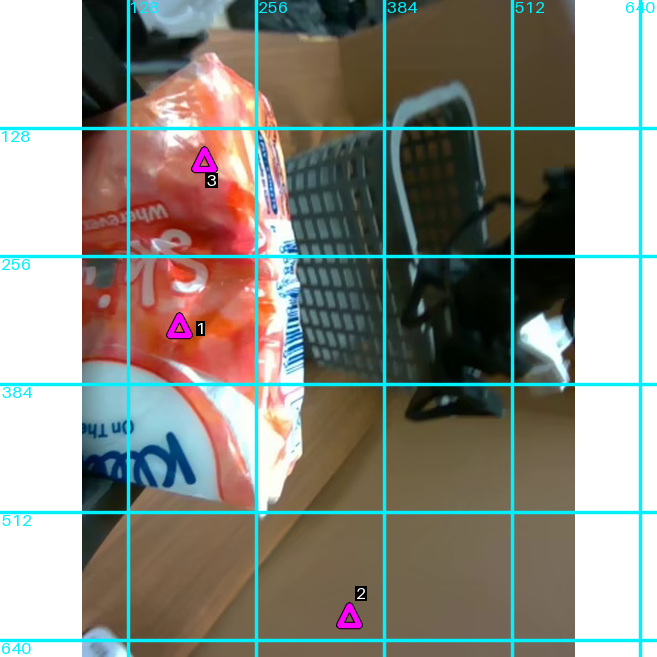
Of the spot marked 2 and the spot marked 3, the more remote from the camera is the spot marked 2.
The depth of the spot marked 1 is 0.065 m.
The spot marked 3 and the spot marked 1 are 0.024 m apart.
